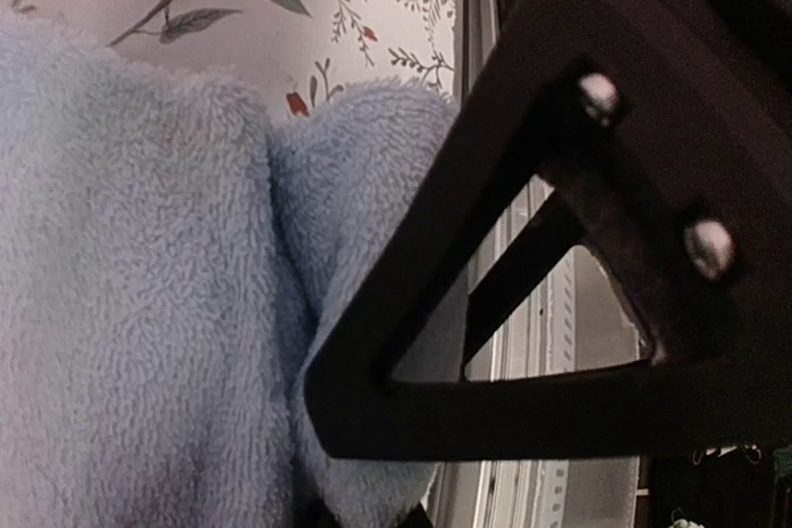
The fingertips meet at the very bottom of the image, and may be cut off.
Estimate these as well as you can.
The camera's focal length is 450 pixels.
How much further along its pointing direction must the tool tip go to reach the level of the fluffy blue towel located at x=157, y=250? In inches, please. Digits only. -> 0.6
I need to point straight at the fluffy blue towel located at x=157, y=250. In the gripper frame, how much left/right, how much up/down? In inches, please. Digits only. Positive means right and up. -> (-1.6, 2.3)
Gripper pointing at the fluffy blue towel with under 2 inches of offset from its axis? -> Nope.
